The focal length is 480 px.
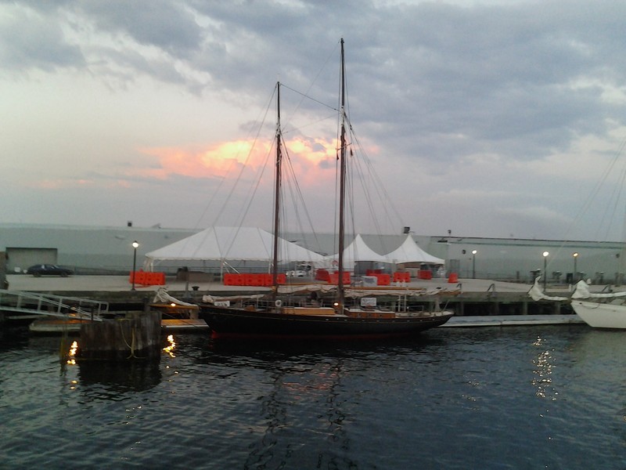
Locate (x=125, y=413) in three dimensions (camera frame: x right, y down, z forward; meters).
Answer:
(-5.27, 5.02, 13.60)

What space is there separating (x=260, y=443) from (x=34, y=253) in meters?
41.1

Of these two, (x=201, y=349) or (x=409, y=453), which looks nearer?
(x=409, y=453)

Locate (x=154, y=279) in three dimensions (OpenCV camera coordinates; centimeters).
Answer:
(-1041, 290, 3180)

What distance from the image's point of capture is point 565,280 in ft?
161

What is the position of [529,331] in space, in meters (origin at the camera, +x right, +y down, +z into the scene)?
(13.40, 5.99, 29.98)

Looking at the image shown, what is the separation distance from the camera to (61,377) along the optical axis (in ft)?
54.5

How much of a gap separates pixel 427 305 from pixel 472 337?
17.8 ft

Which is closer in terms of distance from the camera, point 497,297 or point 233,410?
point 233,410

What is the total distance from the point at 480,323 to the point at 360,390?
56.1 feet

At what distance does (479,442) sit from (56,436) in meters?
10.5

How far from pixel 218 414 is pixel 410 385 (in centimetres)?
712

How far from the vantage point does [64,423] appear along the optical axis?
12773 mm

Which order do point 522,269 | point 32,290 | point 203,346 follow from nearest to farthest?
1. point 203,346
2. point 32,290
3. point 522,269

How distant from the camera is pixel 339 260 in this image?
27.1 metres

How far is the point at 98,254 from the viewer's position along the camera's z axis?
4688 centimetres

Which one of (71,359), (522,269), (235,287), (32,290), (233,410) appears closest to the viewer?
(233,410)

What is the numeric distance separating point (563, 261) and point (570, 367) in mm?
42773

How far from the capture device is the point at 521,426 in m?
13.5

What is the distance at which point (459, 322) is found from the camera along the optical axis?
30875 mm

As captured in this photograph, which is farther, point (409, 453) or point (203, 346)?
point (203, 346)

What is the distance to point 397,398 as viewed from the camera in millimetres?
15750

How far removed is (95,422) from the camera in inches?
509
